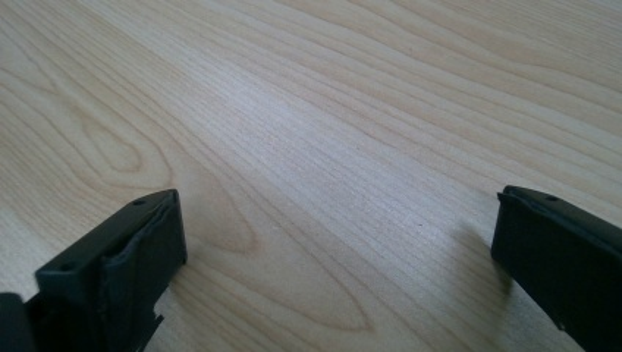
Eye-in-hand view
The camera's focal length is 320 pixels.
Depth reading at the spot at <348, 241>, in centimetres?
9.6 centimetres
camera-to-spot at <138, 25> minus camera-to-spot at <295, 264>, in centimetres?
4.7 centimetres
From the camera, how far is the spot at <603, 175>, in centimetres?
10.7 centimetres
Estimate the distance from the camera to the spot at <355, 150>. Give it in centimetres.
11.1 centimetres
Say the depth of the spot at <305, 99>. Give it in centimetres.
12.1 centimetres
